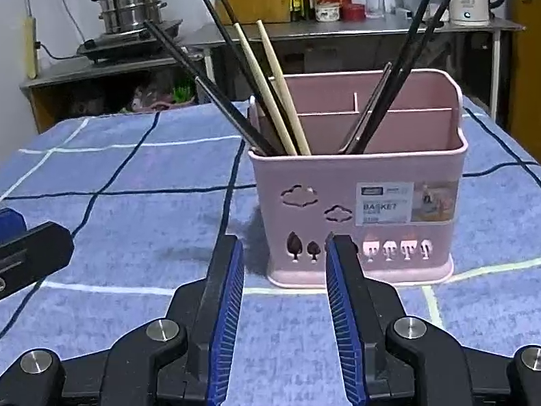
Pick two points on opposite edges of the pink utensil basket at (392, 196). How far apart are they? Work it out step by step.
Physical span ≈ 13.7 cm
Edge pixels: (256, 182), (460, 174)
Span in pixels = √((460 - 256)² + (182 - 174)²) = 204 px
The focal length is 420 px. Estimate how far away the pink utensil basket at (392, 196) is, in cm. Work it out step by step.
Depth = focal length · physical span / span in pixels = 420 · 13.7 / 204 = 28.2 cm
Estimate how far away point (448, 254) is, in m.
0.290
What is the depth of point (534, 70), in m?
1.393
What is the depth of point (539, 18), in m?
1.314
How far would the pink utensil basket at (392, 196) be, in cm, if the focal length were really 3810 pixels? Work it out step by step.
Depth = focal length · physical span / span in pixels = 3810 · 13.7 / 204 = 255.9 cm
